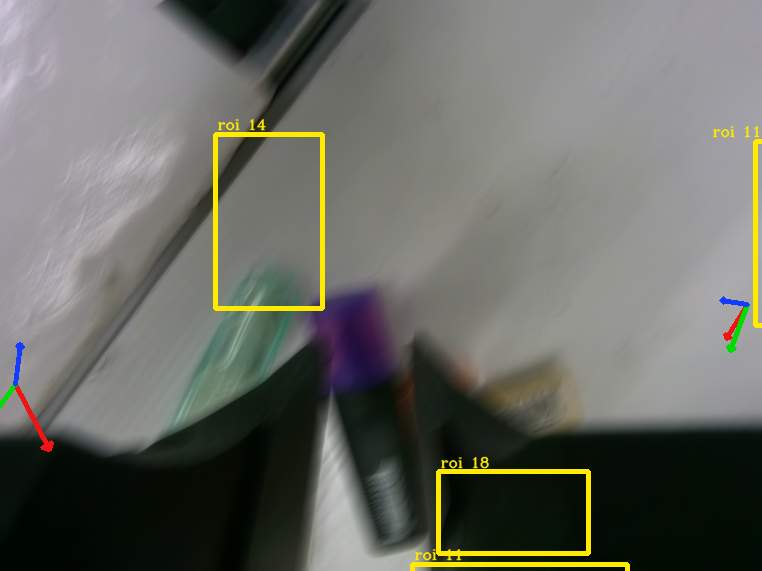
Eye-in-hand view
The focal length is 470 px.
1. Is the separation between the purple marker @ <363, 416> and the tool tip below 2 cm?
No
